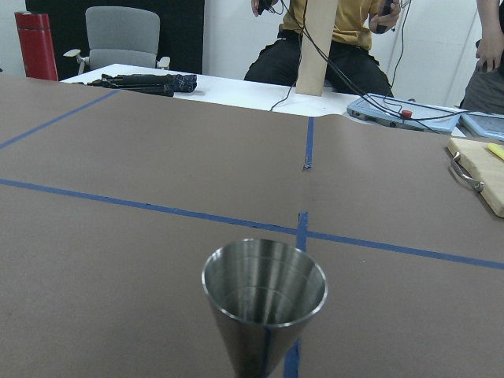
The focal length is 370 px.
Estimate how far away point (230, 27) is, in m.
2.40
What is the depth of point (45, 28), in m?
0.79
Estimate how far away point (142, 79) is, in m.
1.05
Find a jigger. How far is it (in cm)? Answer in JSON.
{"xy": [264, 287], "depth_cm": 16.9}
